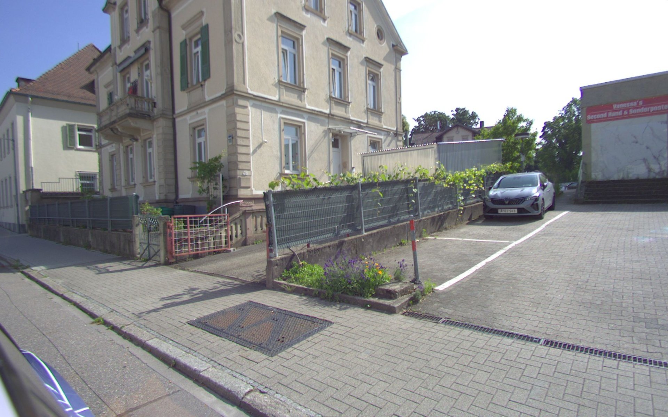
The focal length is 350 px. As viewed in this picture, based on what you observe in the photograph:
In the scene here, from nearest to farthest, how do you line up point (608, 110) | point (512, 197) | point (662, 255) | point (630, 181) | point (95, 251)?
point (662, 255)
point (512, 197)
point (95, 251)
point (630, 181)
point (608, 110)

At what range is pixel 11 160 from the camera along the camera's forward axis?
998 inches

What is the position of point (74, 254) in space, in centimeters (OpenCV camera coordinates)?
(-834, 151, 1141)

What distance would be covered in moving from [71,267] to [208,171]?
4.83 metres

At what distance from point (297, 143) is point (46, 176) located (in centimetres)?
2095

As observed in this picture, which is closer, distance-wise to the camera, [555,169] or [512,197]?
[512,197]

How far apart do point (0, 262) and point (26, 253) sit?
1.30 meters

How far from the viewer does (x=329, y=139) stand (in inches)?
636

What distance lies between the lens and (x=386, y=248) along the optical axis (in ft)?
26.3

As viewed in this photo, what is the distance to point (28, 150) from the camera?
78.0 ft

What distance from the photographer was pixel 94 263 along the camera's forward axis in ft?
30.7

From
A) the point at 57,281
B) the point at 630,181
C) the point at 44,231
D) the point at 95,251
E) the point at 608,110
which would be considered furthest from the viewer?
the point at 44,231

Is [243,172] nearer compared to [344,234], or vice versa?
[344,234]

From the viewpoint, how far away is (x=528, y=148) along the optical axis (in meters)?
15.6

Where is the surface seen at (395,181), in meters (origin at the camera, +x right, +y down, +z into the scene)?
(1.69, -0.64, 8.77)

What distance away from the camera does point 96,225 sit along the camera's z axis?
1285cm

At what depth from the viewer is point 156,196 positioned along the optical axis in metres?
15.8

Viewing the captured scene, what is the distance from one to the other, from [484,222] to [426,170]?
2.80 m

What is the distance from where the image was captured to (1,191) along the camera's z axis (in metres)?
30.1

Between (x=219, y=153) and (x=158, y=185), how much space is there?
14.7ft

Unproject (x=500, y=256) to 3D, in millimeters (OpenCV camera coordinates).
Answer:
(3108, 875, 6285)

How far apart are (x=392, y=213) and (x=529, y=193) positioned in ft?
16.0

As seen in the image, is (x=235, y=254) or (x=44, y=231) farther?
(x=44, y=231)
